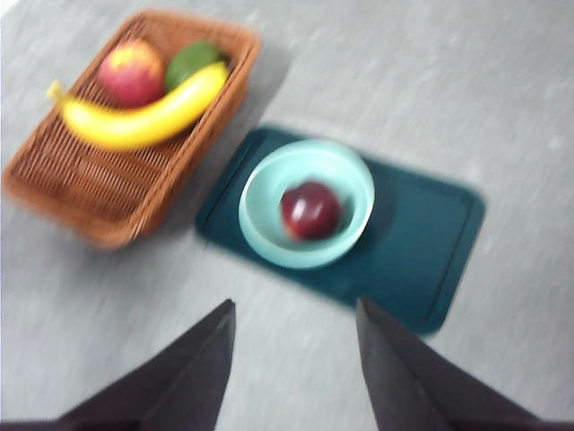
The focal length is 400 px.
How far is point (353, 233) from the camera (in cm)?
34.1
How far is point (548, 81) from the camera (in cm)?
44.3
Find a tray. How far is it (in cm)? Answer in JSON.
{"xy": [421, 259], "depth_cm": 38.0}
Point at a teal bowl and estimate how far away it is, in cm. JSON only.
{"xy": [261, 208], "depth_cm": 39.0}
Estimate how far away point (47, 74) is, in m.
0.587
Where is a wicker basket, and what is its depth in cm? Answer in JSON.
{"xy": [80, 184], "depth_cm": 47.6}
